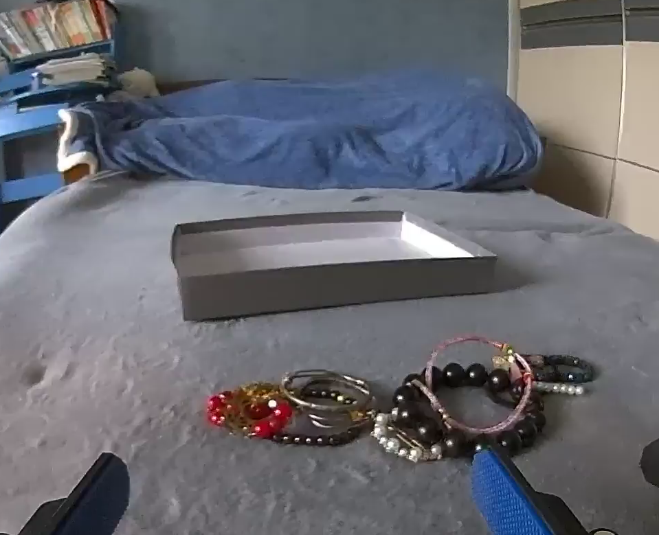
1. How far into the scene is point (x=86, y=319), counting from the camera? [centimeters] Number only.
30.3
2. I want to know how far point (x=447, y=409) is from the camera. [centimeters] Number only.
22.0
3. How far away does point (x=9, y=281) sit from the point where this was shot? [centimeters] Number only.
35.2
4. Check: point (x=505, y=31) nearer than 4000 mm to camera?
yep
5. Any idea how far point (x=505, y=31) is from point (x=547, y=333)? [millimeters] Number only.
2230
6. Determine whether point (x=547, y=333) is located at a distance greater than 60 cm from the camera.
nope
